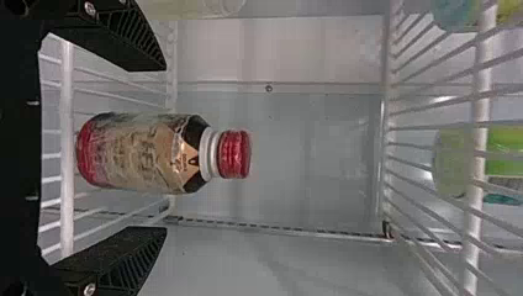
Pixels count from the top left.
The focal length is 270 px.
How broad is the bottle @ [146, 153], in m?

Approximately 0.059 m.

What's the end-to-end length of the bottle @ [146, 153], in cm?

It's about 13.1 cm long.

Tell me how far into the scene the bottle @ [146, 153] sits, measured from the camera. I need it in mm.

Somewhere near 190 mm.

